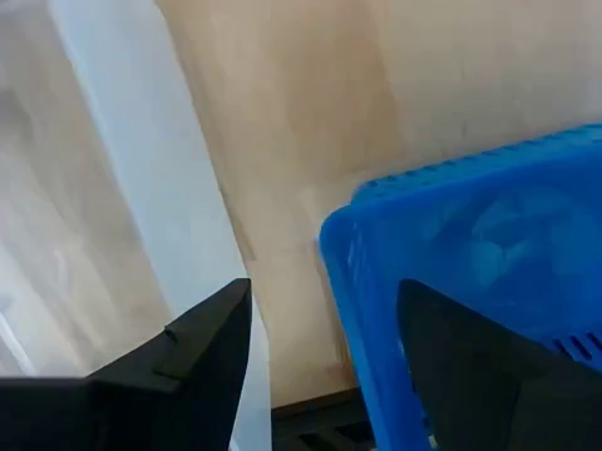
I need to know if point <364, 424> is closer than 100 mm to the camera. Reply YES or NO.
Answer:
NO
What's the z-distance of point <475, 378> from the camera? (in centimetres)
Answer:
6.9 cm
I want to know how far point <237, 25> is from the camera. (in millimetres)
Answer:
146 mm
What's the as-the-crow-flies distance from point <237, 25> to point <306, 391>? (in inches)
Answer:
6.8 in
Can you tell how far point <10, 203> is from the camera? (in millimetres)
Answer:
171 mm
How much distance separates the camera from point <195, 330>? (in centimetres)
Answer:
7.3 cm
